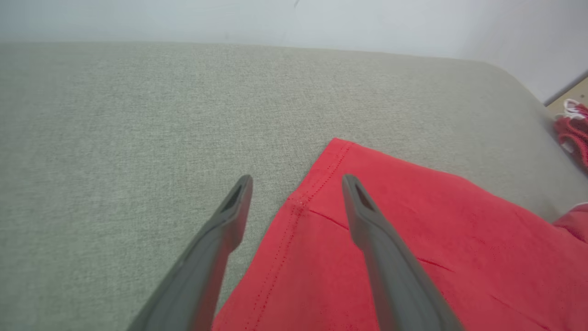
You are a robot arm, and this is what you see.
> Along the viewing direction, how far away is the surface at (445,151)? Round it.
24 centimeters
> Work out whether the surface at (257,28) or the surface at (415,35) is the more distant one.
the surface at (415,35)
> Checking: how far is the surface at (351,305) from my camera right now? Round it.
13 centimeters
